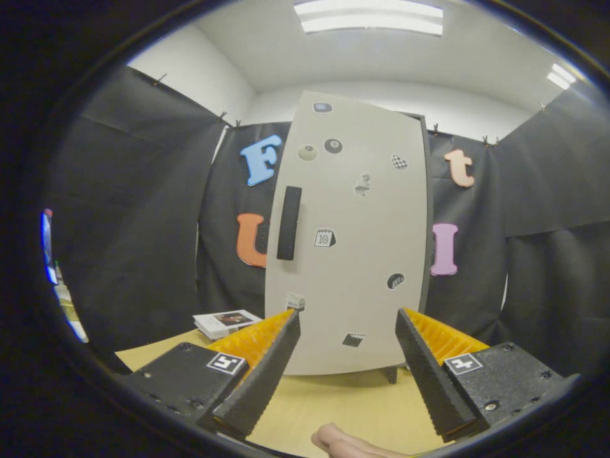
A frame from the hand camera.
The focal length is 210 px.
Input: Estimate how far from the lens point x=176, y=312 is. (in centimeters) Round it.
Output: About 98 centimeters
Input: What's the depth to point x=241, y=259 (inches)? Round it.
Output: About 42 inches
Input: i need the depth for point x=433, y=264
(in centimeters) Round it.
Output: About 92 centimeters
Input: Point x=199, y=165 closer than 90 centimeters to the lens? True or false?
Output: False
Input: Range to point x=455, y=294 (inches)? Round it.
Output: About 33 inches
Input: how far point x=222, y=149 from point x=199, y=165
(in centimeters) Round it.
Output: About 22 centimeters
